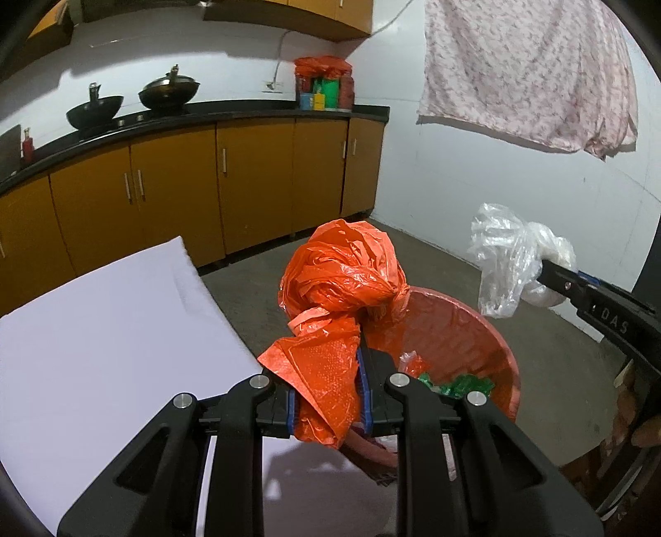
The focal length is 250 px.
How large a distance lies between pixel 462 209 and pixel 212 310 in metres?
1.502

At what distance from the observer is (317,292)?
10.5 cm

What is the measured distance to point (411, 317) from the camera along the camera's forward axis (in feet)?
1.292

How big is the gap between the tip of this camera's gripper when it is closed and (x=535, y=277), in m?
0.150

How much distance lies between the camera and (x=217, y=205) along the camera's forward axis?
41.88 inches

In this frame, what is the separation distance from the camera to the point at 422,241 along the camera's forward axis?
1665 mm

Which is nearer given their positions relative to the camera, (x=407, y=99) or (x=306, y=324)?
(x=306, y=324)

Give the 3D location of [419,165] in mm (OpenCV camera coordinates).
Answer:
(579, -668, 1477)

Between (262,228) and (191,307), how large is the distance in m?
1.053

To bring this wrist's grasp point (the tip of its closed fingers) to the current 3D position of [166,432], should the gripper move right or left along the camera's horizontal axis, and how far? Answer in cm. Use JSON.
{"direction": "left", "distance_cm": 4.6}

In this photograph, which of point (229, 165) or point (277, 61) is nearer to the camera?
point (229, 165)

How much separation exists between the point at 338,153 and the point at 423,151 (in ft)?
1.790

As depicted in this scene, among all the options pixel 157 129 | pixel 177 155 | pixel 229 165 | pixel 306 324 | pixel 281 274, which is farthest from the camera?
pixel 281 274

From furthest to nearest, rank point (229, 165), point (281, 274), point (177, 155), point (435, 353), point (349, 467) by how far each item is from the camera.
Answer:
1. point (281, 274)
2. point (229, 165)
3. point (177, 155)
4. point (435, 353)
5. point (349, 467)

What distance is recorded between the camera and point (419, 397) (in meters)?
0.068

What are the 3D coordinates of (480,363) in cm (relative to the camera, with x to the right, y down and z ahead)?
(22.4, 14.1, 31.3)

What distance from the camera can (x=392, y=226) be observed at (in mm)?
1817

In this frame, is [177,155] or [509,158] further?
[509,158]

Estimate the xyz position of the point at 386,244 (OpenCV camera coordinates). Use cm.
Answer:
(2.7, -1.2, 12.2)

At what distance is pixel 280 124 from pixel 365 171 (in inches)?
28.95

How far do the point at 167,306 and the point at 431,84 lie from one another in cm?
166.5

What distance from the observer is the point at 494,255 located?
0.501 ft

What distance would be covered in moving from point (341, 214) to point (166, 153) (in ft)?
3.799

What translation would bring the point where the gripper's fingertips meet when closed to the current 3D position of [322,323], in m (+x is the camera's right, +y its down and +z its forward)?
(-0.003, -0.013, -0.029)

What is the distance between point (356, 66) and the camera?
148.2 cm

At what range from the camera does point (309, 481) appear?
0.147 meters

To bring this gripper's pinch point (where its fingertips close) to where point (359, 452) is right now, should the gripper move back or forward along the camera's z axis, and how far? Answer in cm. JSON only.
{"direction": "forward", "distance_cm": 4.3}
